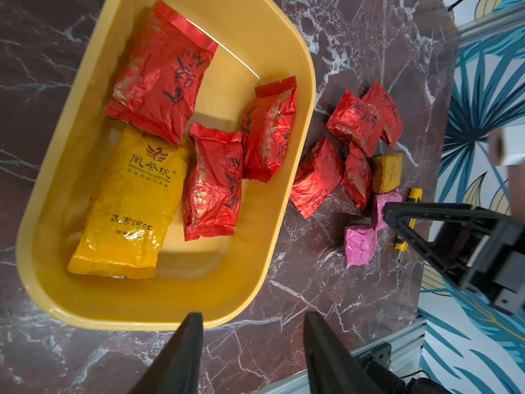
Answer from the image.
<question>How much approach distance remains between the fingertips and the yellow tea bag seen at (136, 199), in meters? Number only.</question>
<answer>0.078</answer>
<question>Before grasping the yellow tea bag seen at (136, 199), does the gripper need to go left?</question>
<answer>yes</answer>
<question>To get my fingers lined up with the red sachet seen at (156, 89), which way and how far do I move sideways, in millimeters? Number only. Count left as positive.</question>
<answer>72</answer>
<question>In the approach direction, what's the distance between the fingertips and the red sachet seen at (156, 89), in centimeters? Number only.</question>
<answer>11.8</answer>
